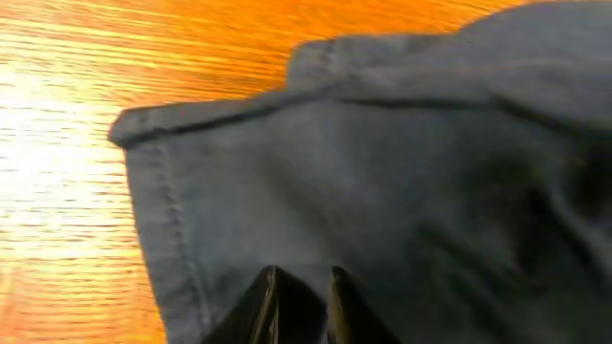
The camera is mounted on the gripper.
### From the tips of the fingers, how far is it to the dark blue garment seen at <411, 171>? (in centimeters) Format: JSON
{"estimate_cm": 5.8}

